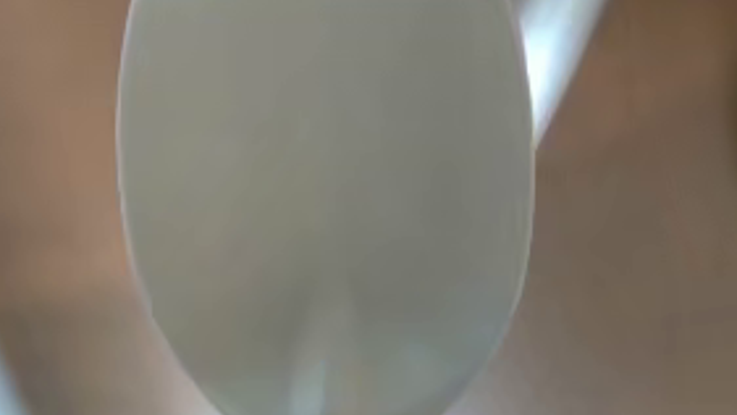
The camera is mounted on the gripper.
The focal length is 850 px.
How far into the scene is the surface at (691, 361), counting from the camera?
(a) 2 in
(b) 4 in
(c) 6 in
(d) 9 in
d
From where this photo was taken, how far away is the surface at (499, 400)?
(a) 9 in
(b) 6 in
a
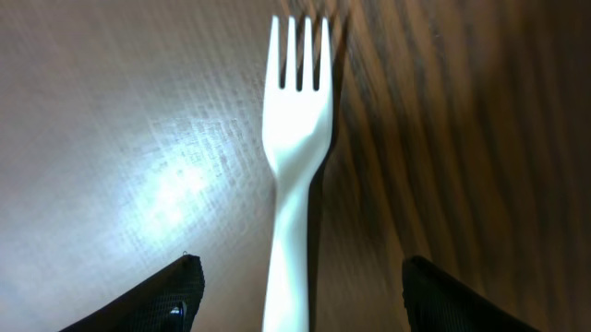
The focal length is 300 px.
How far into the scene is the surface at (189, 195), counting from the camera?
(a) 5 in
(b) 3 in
a
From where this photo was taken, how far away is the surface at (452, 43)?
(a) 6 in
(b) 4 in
b
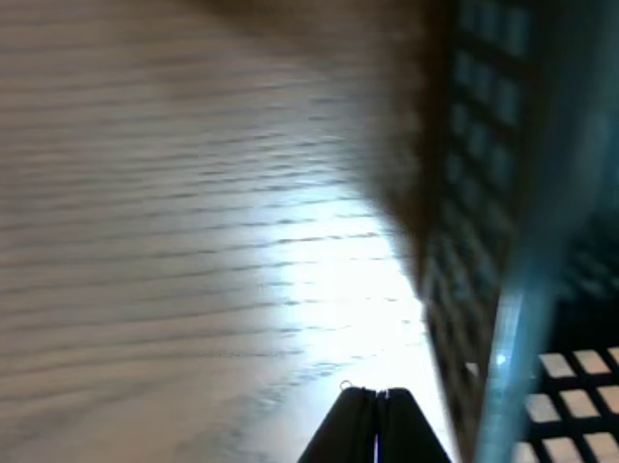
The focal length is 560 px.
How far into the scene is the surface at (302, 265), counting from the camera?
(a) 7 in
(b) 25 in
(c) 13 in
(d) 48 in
a
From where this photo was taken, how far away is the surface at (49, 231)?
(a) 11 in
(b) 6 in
b
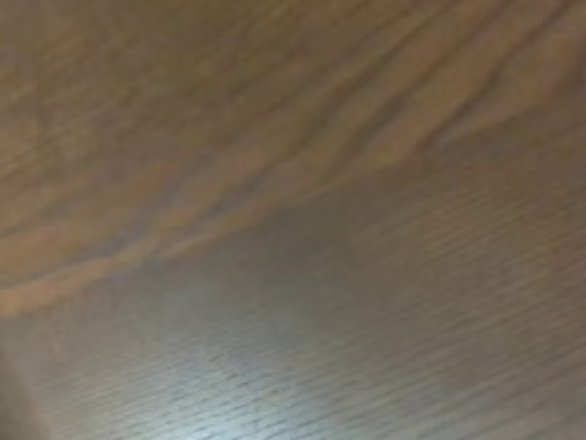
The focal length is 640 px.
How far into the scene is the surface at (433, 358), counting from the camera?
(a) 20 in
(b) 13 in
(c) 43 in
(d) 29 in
b
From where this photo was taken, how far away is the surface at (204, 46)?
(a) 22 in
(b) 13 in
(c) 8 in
b
